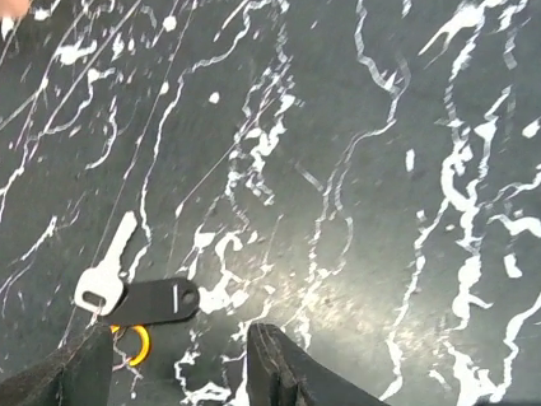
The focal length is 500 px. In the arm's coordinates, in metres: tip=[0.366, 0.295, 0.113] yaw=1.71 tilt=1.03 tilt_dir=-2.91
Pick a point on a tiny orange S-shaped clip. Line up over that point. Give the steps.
Tiny orange S-shaped clip: pixel (138, 329)
Going straight down, the gripper lands at: (212, 337)
Offset right in the image: about -0.037 m
Offset up in the image: about 0.004 m
Image right, in the arm's axes = (cos(yaw), sin(yaw)) = (cos(1.71), sin(1.71)) = (-0.139, 0.990)
Image up, in the arm's axes = (-sin(yaw), cos(yaw)) = (-0.990, -0.139)
Move = offset right * image right + offset up * image up = -0.037 * (-0.139, 0.990) + 0.004 * (-0.990, -0.139) = (0.001, -0.037) m
Target = tip + move = (0.366, 0.295) + (0.001, -0.037) = (0.367, 0.258) m
Distance to move = sqrt(0.001^2 + (-0.037)^2) = 0.037 m
Lined up before the move (within 0.02 m)? 0.037 >= 0.02, so no
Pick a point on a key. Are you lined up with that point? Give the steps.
Key: pixel (98, 283)
Going straight down, the gripper lands at: (212, 337)
Offset right in the image: about -0.057 m
Offset up in the image: about 0.026 m
Image right, in the arm's axes = (cos(yaw), sin(yaw)) = (cos(1.71), sin(1.71)) = (-0.139, 0.990)
Image up, in the arm's axes = (-sin(yaw), cos(yaw)) = (-0.990, -0.139)
Move = offset right * image right + offset up * image up = -0.057 * (-0.139, 0.990) + 0.026 * (-0.990, -0.139) = (-0.018, -0.060) m
Target = tip + move = (0.366, 0.295) + (-0.018, -0.060) = (0.348, 0.235) m
Distance to move = sqrt((-0.018)^2 + (-0.060)^2) = 0.063 m
Lined up (within 0.02 m)? 0.063 >= 0.02, so no
